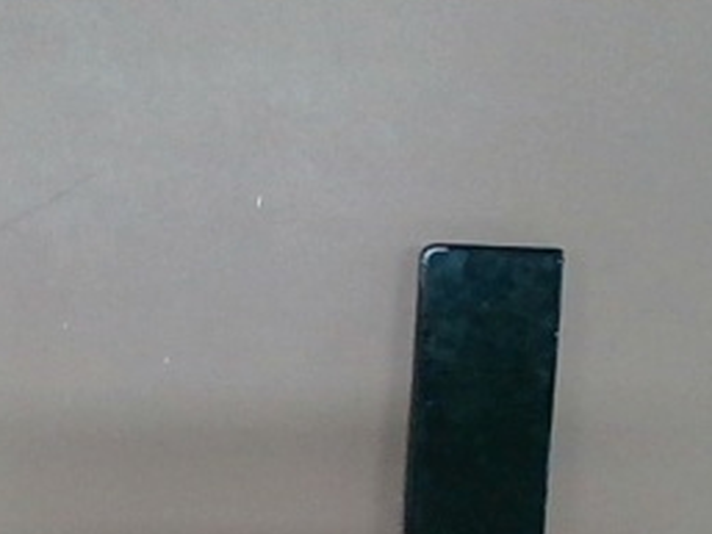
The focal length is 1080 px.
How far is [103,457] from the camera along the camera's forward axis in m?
0.54

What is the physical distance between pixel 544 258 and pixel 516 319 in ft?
0.11

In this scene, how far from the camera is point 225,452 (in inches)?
21.67

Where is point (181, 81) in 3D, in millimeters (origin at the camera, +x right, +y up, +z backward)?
(-89, 93, -543)

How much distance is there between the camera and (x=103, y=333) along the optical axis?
0.54 m

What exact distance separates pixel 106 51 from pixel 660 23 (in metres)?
0.28

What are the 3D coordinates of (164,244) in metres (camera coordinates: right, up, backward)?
(-0.098, 0.011, -0.544)

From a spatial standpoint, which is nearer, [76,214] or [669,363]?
[76,214]

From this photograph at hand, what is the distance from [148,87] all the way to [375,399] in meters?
0.20

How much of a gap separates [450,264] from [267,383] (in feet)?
0.36

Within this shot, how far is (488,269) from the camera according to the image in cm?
55.8

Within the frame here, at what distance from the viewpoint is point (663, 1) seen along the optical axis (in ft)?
1.88

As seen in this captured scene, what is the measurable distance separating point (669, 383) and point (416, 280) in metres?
0.14

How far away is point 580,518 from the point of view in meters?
0.57

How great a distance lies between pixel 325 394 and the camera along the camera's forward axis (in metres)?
0.56

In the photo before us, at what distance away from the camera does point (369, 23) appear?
1.818ft

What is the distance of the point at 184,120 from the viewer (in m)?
0.54

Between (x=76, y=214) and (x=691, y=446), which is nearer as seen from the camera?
(x=76, y=214)

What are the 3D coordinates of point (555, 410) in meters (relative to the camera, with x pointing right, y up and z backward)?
(0.102, -0.076, -0.570)

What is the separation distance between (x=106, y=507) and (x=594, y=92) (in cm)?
32.8
